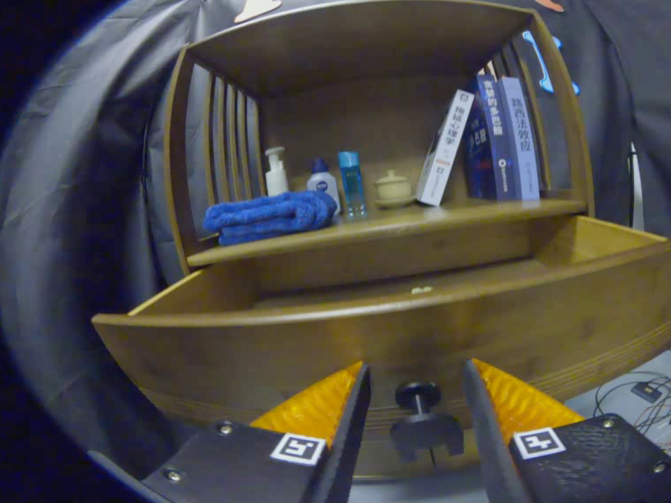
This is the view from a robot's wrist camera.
foreground pick, point <244, 119> vs point <306, 339>: point <306, 339>
straight-line distance point <353, 404> to point <611, 213>: 107.9 centimeters
point <408, 90> range from camera: 56.9 centimeters
real distance point <215, 101> to point <408, 90>: 43.3 centimeters
